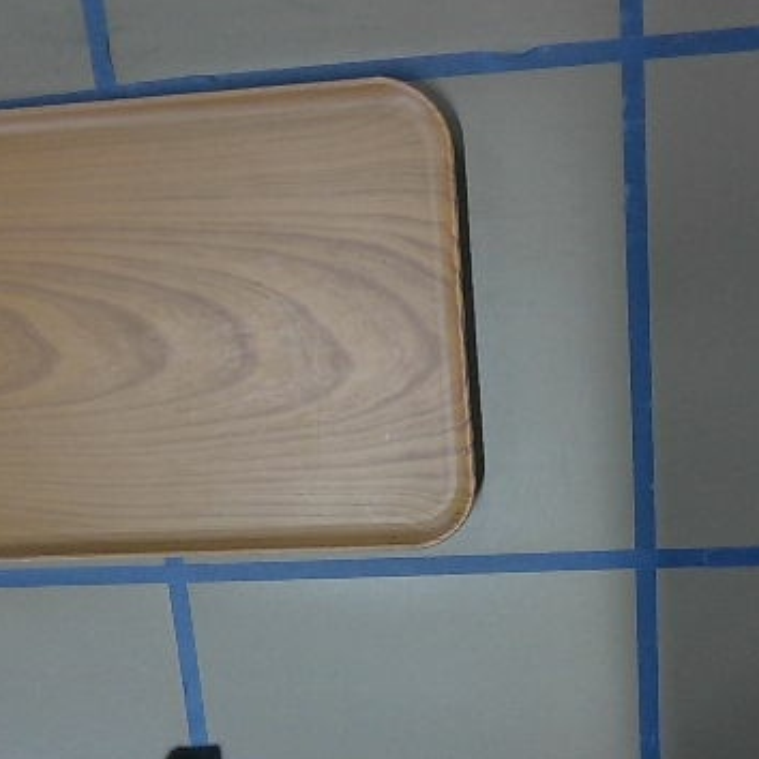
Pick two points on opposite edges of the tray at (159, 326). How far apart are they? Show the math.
True size: about 22.2 cm
Edges: (132, 101), (169, 552)
Size in the image = sqrt((169 - 132)^2 + (552 - 101)^2) = 453 px
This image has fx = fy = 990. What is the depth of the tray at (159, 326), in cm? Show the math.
Depth = focal length * true size / size in the image = 990 * 22.2 / 453 = 48.5 cm
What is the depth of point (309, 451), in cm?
49.0
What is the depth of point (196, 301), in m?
0.478
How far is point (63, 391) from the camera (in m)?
0.496
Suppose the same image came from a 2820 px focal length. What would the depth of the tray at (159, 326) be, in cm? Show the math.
Depth = focal length * true size / size in the image = 2820 * 22.2 / 453 = 138.2 cm
